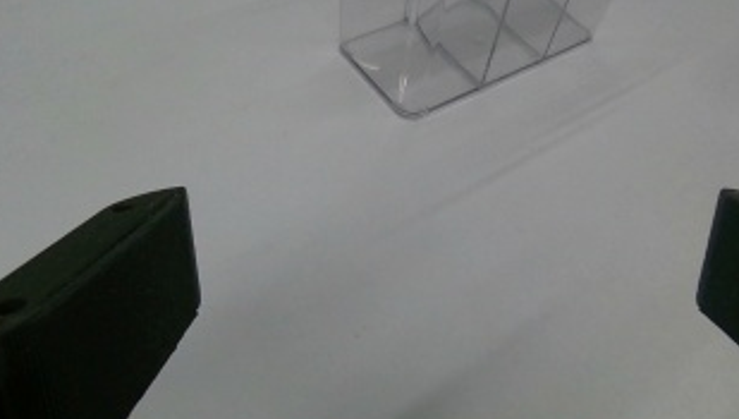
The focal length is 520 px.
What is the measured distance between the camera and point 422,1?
179 mm

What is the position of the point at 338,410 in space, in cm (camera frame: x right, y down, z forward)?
(-0.9, 5.9, 15.4)

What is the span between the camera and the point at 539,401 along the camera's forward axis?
0.16m

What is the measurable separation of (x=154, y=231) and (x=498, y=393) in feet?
0.39

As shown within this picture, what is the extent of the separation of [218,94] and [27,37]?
0.09 meters

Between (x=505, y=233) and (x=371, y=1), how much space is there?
0.10 m

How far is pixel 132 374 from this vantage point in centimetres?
7.7

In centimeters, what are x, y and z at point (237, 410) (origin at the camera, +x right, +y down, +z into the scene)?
(-3.7, 5.8, 15.3)

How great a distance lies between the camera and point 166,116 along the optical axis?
0.711 ft

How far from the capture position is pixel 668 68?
0.26m

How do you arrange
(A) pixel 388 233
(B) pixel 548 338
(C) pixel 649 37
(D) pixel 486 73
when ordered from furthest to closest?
(C) pixel 649 37, (D) pixel 486 73, (A) pixel 388 233, (B) pixel 548 338

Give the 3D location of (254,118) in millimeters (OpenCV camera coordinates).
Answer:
(-47, -38, 219)

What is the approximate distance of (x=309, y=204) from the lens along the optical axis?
0.20m

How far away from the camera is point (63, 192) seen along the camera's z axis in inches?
7.58

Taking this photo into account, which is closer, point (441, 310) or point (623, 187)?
point (441, 310)

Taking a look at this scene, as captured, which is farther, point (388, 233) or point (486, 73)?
point (486, 73)

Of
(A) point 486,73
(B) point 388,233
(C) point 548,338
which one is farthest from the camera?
(A) point 486,73

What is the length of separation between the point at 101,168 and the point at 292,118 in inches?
2.89

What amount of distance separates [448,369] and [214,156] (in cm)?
11.8

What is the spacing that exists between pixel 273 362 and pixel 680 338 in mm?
137

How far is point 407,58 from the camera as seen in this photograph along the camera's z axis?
0.653 ft

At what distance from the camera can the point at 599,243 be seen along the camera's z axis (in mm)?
193

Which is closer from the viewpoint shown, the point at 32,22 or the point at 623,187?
the point at 623,187
